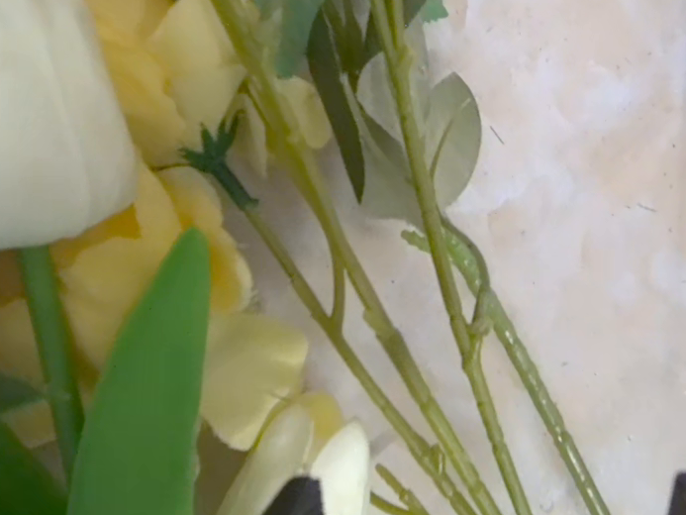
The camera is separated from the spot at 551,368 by 7 inches.
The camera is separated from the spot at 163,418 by 5 inches.
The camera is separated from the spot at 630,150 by 7 inches.
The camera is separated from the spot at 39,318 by 5 inches.
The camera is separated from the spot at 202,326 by 5 inches.
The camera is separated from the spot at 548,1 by 7 inches.
